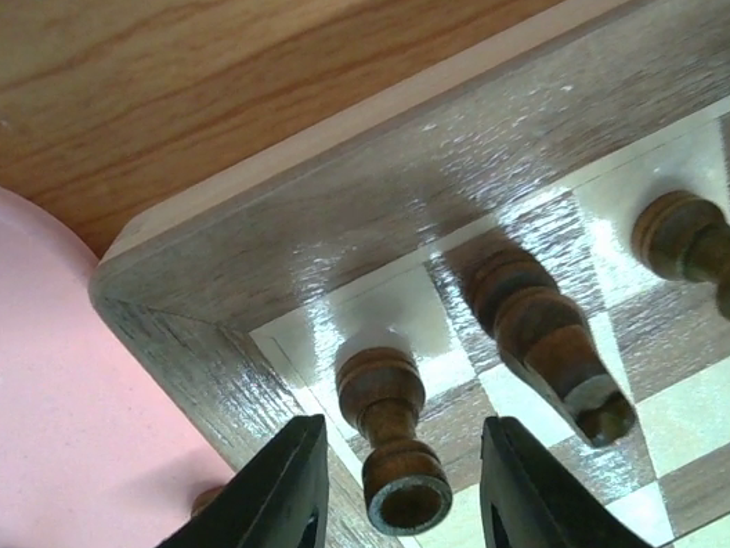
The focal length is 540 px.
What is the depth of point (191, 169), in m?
0.108
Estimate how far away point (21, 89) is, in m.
0.096
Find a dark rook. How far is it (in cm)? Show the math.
Location: (387, 437)
Edges: (368, 345), (417, 533)
Size in pixels = sqrt((417 - 368)^2 + (533 - 345)^2) = 194 px
Real size ≈ 3.5 cm
Depth = focal length * real size / size in pixels = 540 * 3.5 / 194 = 9.7 cm
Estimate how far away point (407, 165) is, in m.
0.091
